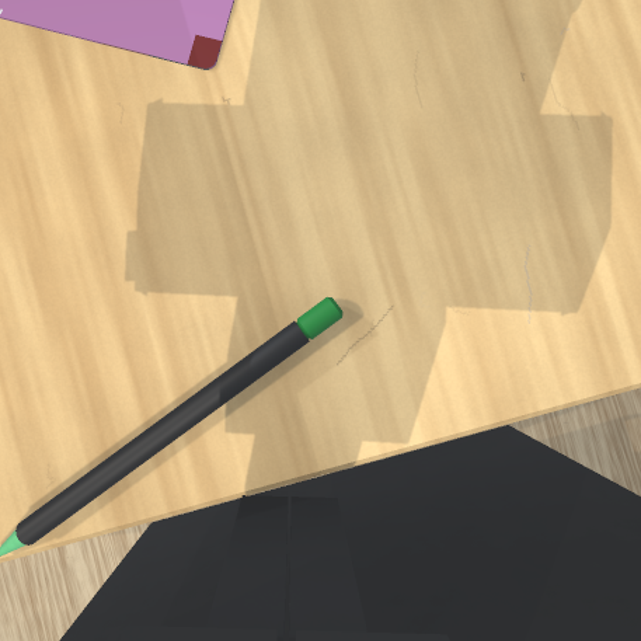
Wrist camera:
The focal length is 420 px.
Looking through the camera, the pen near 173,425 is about 0.111 m away.
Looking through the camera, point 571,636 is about 0.436 m away.
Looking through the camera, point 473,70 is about 0.120 m away.
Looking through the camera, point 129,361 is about 0.118 m away.
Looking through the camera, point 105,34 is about 0.116 m away.
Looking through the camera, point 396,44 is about 0.119 m away.
